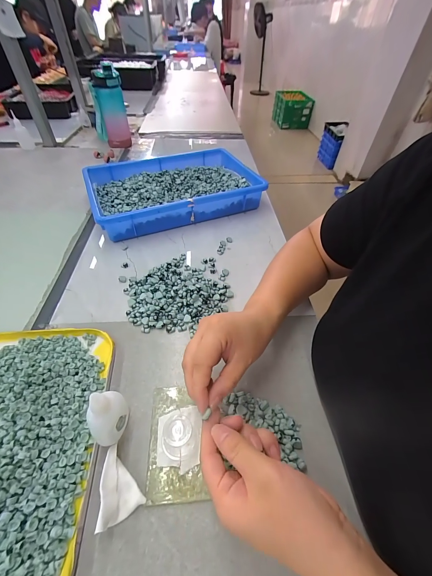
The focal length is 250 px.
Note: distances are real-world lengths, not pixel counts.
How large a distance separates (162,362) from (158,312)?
7.4 centimetres

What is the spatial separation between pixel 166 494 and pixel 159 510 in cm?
1.4

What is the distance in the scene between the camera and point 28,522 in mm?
210

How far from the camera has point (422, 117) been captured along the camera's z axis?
182.6 centimetres

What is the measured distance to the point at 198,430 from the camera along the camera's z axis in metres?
0.264

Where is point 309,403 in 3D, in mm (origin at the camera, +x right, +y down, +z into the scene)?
(112, 139, 300)

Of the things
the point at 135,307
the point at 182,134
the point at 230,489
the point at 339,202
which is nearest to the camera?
the point at 230,489

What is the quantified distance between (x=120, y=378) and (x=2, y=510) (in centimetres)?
14.0

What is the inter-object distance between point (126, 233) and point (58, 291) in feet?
0.533

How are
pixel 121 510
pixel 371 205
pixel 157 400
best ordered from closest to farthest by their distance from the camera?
pixel 121 510, pixel 371 205, pixel 157 400

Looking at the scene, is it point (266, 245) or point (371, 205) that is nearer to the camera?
point (371, 205)

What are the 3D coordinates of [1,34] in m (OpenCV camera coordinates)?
(-0.545, -0.643, 0.636)

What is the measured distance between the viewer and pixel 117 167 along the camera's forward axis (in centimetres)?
60.6

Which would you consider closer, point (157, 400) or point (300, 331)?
point (157, 400)

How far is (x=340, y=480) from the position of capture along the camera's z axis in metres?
0.247

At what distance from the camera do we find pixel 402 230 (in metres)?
0.223

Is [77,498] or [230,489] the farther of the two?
[77,498]

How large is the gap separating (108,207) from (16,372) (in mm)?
361

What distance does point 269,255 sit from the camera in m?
0.493

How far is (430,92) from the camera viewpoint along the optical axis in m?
1.692

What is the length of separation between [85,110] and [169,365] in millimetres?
1105

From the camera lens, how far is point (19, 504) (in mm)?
217

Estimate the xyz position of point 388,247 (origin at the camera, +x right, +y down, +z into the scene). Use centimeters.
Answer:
(16.0, -3.8, 23.2)
